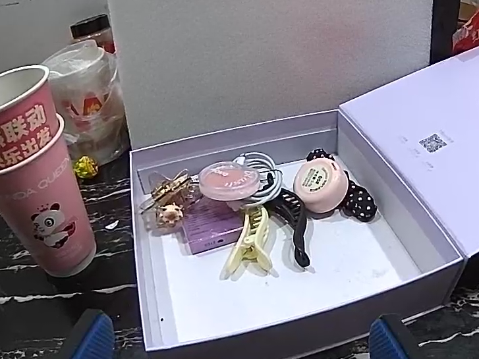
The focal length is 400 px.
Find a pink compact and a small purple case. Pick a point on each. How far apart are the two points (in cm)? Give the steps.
Pink compact: pixel (321, 183), depth ≈ 35.4 cm
Small purple case: pixel (211, 224), depth ≈ 35.1 cm
Offset across the image ≈ 10.4 cm
Depth offset = 35.4 − 35.1 = 0.3 cm
Total distance = √(offset across the image² + depth offset²) = √(10.4² + 0.3²) = 10.4 cm
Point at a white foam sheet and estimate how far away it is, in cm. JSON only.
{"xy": [244, 28], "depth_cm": 37.5}
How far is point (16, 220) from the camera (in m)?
0.284
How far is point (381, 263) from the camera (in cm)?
32.1
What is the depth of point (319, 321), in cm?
24.3
